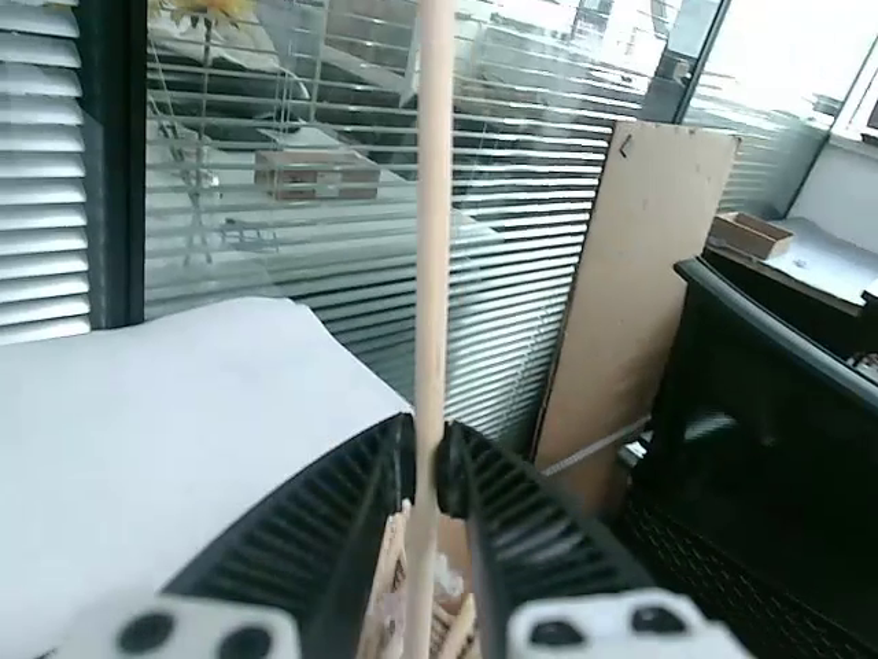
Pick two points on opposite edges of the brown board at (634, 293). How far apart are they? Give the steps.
True size ≈ 66.6 cm
Opposite edges: (596, 439), (678, 126)
Size in the image = √((678 − 596)² + (439 − 126)²) = 324 px
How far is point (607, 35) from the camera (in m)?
0.947
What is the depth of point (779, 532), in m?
0.630
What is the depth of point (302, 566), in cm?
8.9
